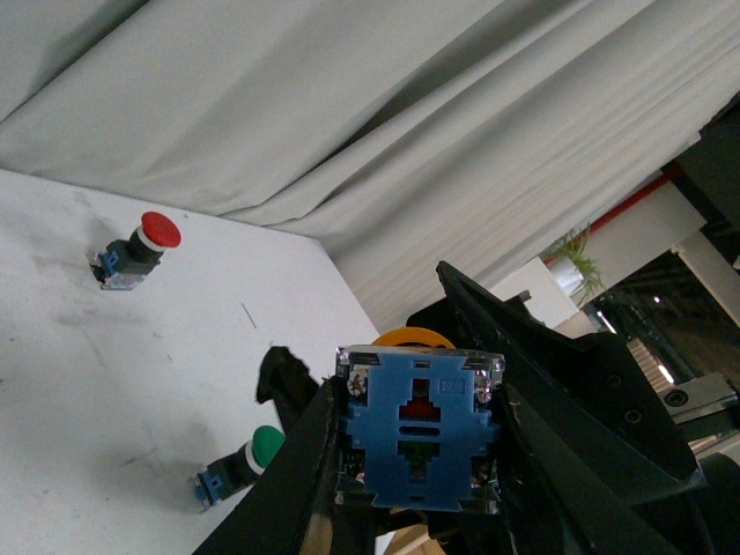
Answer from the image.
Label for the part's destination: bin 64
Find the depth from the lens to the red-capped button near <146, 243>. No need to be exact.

Approximately 383 mm

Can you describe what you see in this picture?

My black gripper is holding a push-button switch with a blue base, while two more push buttons, one red and one green, lie on a white table in front of a pale curtain.

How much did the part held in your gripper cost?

Can't tell from the photo.

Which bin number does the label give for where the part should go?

The label says it should go in bin 64.

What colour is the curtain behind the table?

The curtain is a pale grey or off-white.

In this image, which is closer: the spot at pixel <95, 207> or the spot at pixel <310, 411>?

The spot at pixel <310, 411>

